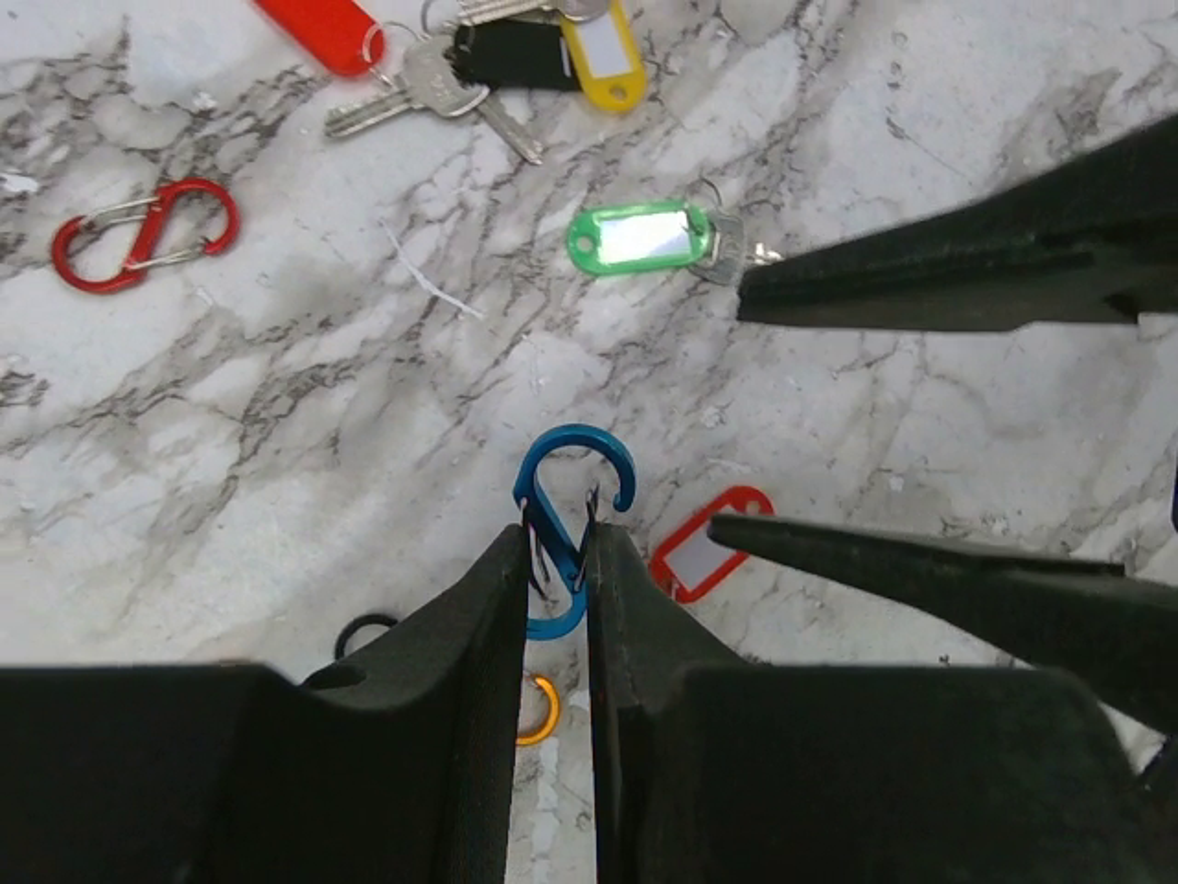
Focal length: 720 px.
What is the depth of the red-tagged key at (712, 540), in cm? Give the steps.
True span ≈ 2.1 cm
Edge pixels: (692, 518), (735, 566)
Span in pixels = √((735 - 692)² + (566 - 518)²) = 64 px
Distance from the camera = focal length · true span / span in pixels = 720 · 2.1 / 64 = 23.6 cm
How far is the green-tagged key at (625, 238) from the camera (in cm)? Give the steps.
True span ≈ 4.9 cm
Edge pixels: (567, 245), (712, 229)
Span in pixels = √((712 - 567)² + (245 - 229)²) = 146 px
Distance from the camera = focal length · true span / span in pixels = 720 · 4.9 / 146 = 24.2 cm
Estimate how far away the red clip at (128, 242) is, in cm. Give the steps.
True span ≈ 5.0 cm
Edge pixels: (57, 268), (233, 205)
Span in pixels = √((233 - 57)² + (268 - 205)²) = 187 px
Distance from the camera = focal length · true span / span in pixels = 720 · 5.0 / 187 = 19.3 cm
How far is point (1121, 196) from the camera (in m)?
0.084
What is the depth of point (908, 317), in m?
0.124
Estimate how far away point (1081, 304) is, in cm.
10.6
